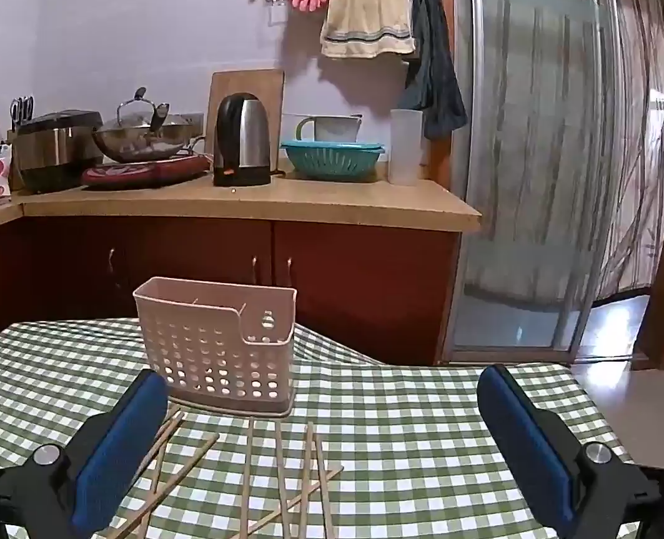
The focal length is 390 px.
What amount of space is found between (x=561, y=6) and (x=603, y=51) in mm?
278

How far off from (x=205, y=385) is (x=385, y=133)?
3.355 ft

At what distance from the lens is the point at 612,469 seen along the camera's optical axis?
5.8 cm

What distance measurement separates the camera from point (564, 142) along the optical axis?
1377mm

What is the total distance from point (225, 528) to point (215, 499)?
35 mm

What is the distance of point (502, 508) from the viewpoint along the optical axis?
29.7 centimetres

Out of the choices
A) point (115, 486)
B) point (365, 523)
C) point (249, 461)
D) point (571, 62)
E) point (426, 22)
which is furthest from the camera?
point (571, 62)

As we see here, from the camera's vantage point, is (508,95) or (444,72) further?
(508,95)

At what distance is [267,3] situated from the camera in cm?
106.3

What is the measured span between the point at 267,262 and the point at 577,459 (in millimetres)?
736

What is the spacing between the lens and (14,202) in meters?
0.762

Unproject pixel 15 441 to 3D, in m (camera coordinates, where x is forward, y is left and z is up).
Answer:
(0.303, 0.373, -0.207)

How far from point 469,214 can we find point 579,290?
3.870 feet

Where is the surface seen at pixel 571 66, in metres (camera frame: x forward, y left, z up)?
(1.257, -1.054, 0.878)

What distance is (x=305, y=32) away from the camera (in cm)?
109.6

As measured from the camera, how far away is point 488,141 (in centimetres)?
142.2

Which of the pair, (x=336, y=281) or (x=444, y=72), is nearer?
(x=336, y=281)

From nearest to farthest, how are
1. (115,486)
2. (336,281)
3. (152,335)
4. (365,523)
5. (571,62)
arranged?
(115,486) < (365,523) < (152,335) < (336,281) < (571,62)

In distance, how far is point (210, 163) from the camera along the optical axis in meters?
1.131

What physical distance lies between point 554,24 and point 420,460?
174.7 centimetres

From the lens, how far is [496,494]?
1.033ft

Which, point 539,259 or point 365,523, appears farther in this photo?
point 539,259

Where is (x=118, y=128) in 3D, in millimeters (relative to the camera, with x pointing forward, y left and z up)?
(844, 555, 369)
